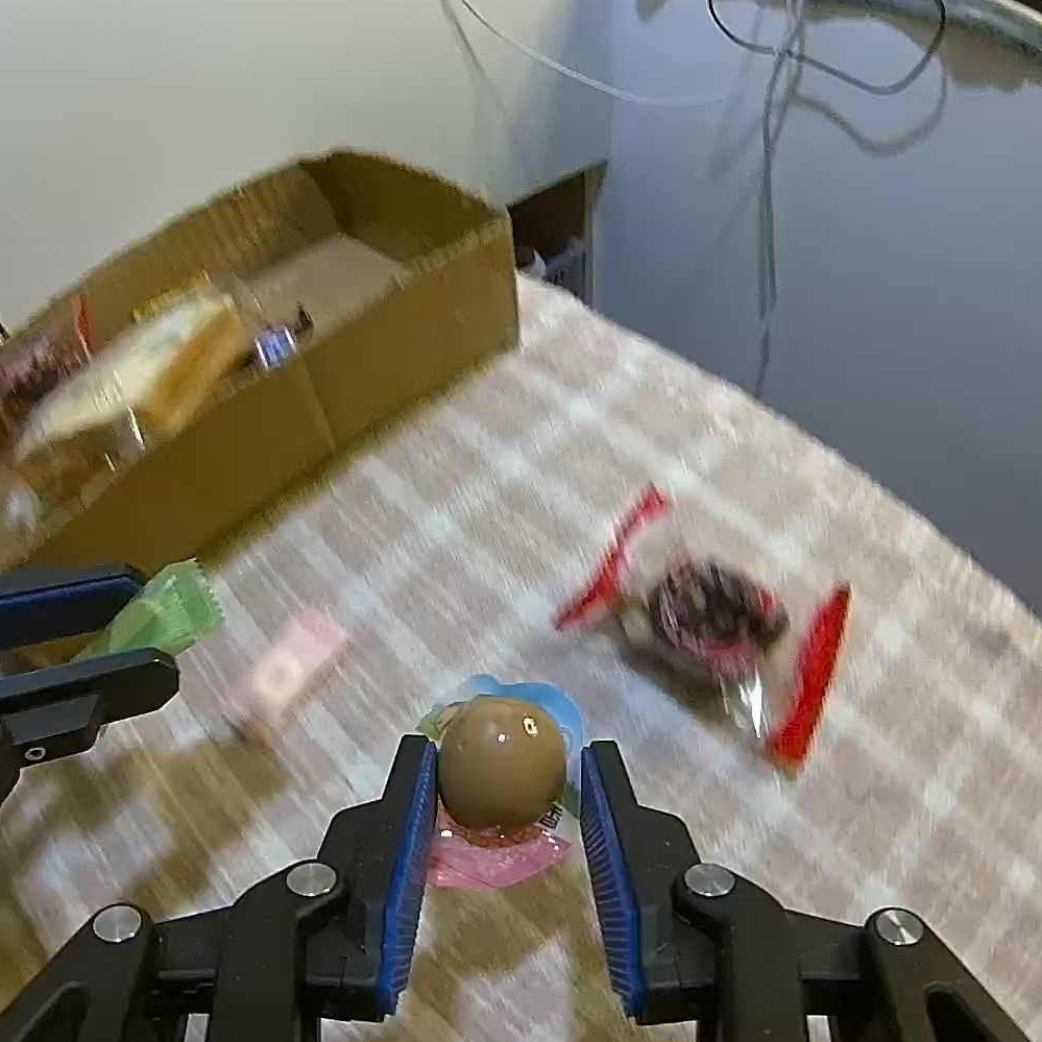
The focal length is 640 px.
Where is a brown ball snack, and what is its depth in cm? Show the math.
Pixel: (505, 748)
Endpoints: (501, 697), (501, 831)
Size in the image = 831 − 697 = 134 px
Real size ≈ 2.6 cm
Depth = focal length × real size / size in the image = 640 × 2.6 / 134 = 12.4 cm
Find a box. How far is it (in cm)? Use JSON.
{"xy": [389, 259], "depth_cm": 31.7}
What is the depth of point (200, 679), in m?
0.212
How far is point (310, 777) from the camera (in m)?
0.193
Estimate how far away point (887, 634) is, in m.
0.197
